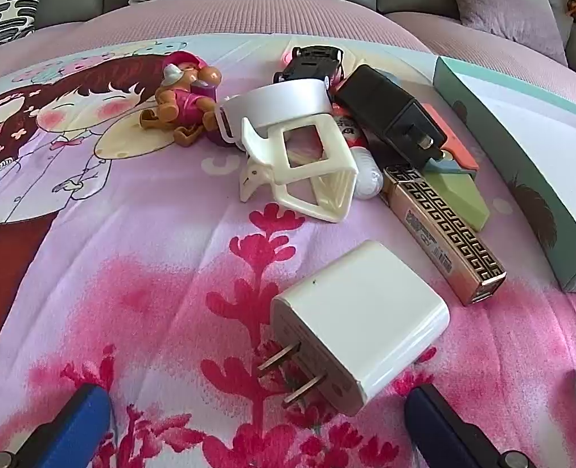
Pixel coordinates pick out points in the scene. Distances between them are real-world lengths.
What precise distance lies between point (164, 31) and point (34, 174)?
0.371m

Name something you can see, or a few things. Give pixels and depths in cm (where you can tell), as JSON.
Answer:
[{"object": "doll", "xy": [183, 103], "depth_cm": 19.0}, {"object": "patterned gold box", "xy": [445, 232], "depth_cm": 13.9}, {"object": "toy car", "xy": [311, 61], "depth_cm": 22.6}, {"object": "white charger", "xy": [362, 320], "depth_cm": 9.4}, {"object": "white clip", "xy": [303, 163]}, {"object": "black charger", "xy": [399, 115], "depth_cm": 15.2}]

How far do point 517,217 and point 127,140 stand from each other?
23.8cm

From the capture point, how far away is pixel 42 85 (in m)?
0.266

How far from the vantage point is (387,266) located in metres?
0.109

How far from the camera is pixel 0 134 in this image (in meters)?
0.207

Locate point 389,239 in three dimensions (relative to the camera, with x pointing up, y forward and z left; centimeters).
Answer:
(-0.2, 15.2, -4.5)

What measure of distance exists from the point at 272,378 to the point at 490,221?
0.468 feet

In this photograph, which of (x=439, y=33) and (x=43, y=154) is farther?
(x=439, y=33)

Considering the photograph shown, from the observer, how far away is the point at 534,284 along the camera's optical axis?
5.46 inches

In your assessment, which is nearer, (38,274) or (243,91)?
(38,274)

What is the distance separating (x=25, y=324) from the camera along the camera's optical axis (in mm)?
106

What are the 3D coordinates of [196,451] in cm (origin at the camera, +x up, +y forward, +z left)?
(-6.2, 8.4, 2.6)

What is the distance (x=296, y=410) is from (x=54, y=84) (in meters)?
0.348

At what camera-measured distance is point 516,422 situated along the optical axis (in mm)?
93

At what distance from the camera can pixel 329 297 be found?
0.325ft

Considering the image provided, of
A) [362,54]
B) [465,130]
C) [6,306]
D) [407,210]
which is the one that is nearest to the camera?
[6,306]

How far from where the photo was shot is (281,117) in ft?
0.532
